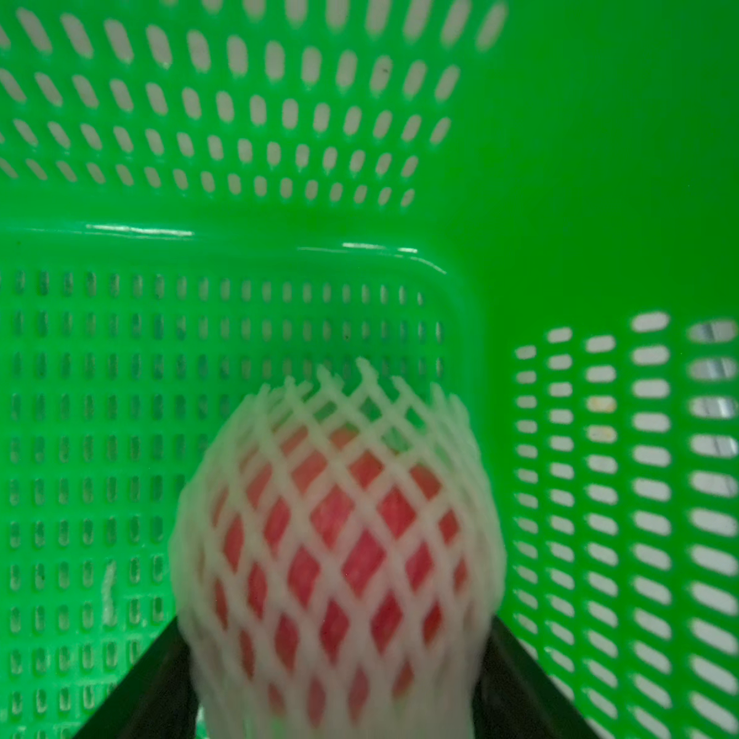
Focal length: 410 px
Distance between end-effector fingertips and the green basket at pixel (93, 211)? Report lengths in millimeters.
It's 124 millimeters.

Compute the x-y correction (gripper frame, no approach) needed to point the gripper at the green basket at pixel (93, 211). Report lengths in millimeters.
Move the gripper 72 millimeters left and 76 millimeters up.

